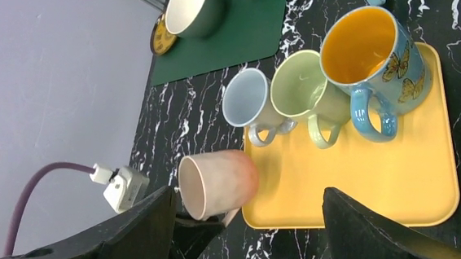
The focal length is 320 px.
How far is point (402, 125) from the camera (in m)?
0.38
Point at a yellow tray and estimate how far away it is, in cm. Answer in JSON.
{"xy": [404, 177], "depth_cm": 36.8}
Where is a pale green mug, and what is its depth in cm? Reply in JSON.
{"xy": [302, 95], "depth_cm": 46.1}
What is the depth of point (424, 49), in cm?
37.9
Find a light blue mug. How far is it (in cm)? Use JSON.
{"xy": [371, 59], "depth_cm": 39.0}
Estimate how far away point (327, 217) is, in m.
0.14
